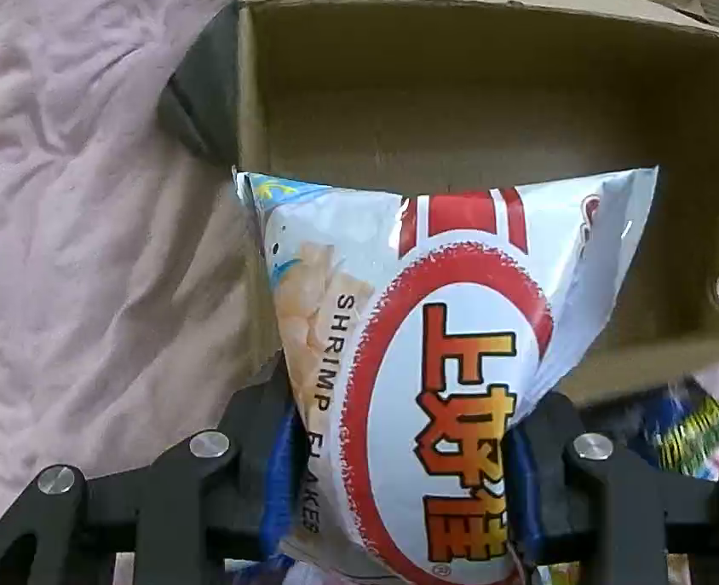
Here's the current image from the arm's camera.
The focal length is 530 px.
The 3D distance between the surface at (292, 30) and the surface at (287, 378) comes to 181 millimetres.
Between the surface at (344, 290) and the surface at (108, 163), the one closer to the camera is the surface at (344, 290).
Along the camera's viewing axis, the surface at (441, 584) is 87 millimetres out.
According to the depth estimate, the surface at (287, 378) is 100 millimetres from the camera.
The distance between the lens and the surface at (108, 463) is 249 millimetres.
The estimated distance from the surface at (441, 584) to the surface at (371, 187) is 242 millimetres.
